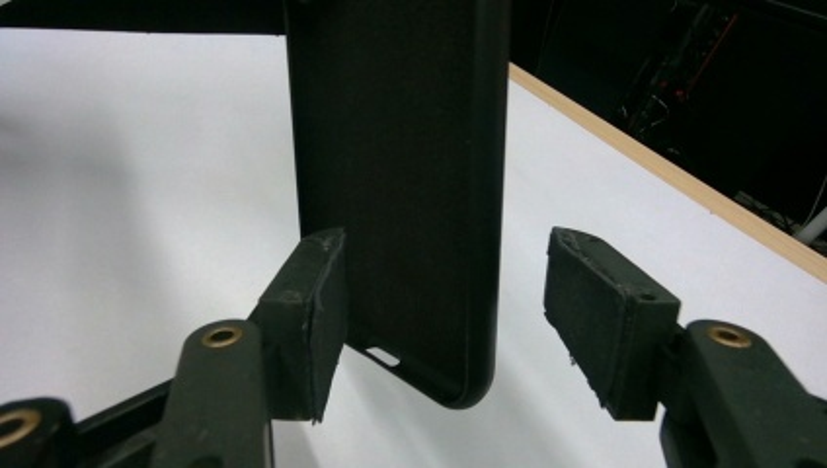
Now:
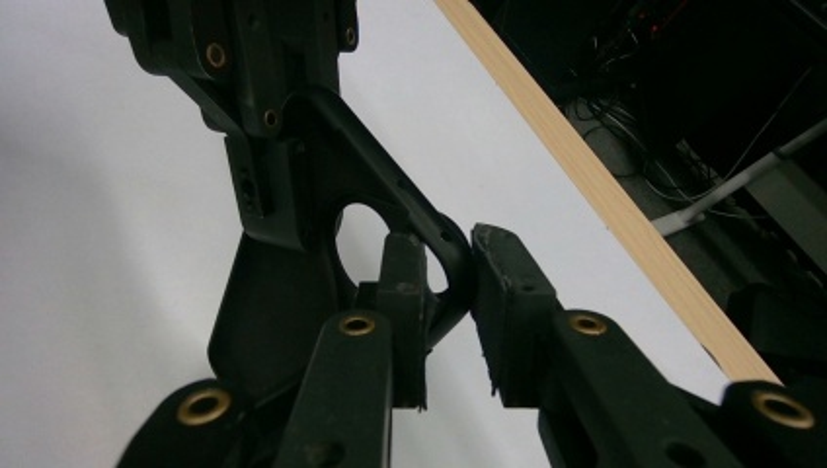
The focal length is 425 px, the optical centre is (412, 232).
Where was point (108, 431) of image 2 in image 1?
hidden
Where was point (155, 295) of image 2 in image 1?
[231, 276]
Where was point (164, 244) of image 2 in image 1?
[240, 232]
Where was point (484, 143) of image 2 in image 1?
[552, 147]
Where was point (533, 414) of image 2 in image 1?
hidden
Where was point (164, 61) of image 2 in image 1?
moved
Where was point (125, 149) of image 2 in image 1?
[202, 159]
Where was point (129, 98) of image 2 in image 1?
[206, 125]
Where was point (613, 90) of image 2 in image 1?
hidden
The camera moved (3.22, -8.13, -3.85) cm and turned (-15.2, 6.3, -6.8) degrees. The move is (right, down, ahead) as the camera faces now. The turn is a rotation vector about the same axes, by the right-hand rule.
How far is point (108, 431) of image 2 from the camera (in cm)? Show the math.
Match in image 1: hidden, so can't triangulate
Depth by eye: about 20.0 cm
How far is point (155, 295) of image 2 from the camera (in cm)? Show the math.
Match in image 1: (231, 276)
Lens distortion: small
With the camera's turn undone = (231, 276) rotated by (15.2, -6.3, 6.8) degrees = (172, 135)
Parallax in y = 135 - 295 = -160 px
Pixels from centre = 135 - 232 = -97 px
Depth = (focal length * move down - pixels from centre * move ahead) / parallax = (425 * (-8.13) - (-97) * (-3.85)) / (-160) = (-3455.25 - 373.45) / (-160) = -3828.7 / (-160) = 23.9 cm
